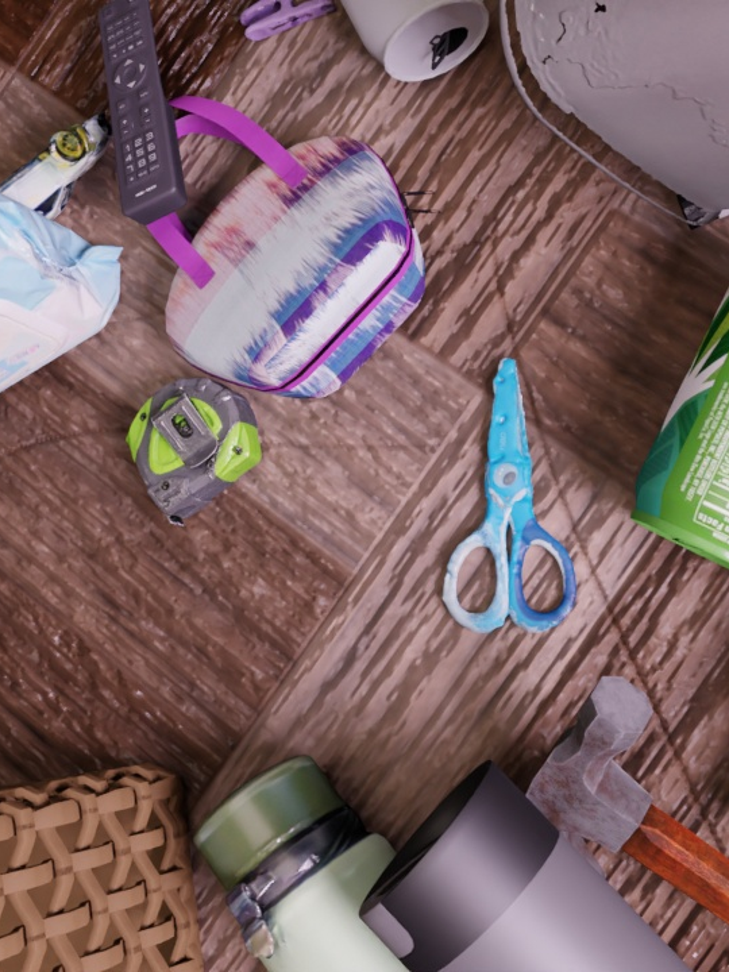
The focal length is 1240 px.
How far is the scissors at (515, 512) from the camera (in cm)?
60.1
